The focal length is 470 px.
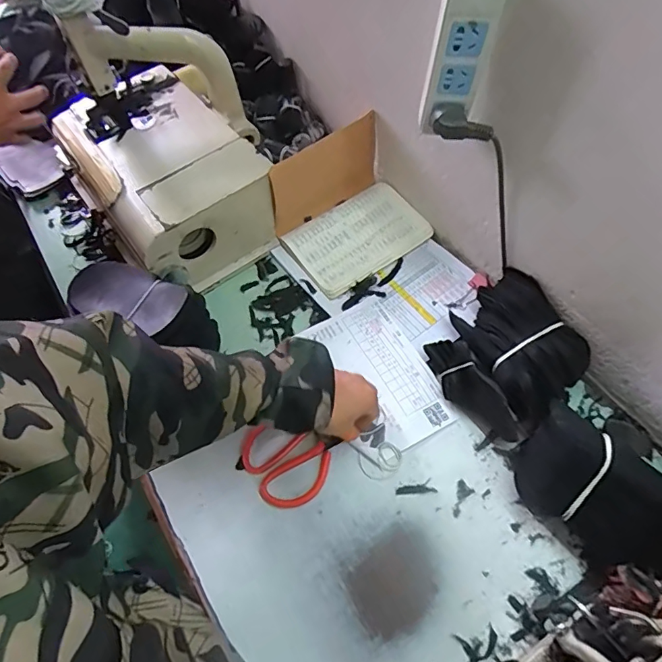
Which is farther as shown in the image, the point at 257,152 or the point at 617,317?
the point at 257,152

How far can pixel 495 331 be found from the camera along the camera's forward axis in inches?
24.06

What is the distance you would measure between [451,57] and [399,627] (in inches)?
22.91

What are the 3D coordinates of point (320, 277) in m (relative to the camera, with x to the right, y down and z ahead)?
(-0.018, -0.081, 0.715)

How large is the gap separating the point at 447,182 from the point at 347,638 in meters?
0.573

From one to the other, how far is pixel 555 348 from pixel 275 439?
1.166 feet

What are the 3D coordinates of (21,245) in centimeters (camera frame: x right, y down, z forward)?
(-54.7, -15.1, 79.7)

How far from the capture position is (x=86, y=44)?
0.589 m

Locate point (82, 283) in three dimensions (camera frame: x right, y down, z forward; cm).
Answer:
(-32.1, -6.1, 58.9)

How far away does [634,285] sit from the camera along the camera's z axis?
1.708 feet

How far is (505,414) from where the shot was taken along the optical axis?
0.570 m

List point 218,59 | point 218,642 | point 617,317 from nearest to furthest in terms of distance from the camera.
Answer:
point 218,642
point 617,317
point 218,59

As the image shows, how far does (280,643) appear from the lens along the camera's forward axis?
0.501 m

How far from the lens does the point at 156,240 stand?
0.592 metres

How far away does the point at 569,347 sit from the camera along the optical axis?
58.0 centimetres

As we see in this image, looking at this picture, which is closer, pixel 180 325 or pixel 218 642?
pixel 218 642

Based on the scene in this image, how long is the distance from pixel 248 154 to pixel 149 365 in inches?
15.46

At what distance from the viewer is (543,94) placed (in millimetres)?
457

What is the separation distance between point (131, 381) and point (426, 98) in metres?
0.415

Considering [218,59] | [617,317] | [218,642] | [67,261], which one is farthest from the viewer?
[67,261]

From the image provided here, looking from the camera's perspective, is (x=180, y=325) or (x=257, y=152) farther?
(x=257, y=152)

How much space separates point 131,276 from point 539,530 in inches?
22.64

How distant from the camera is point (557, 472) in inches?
19.46
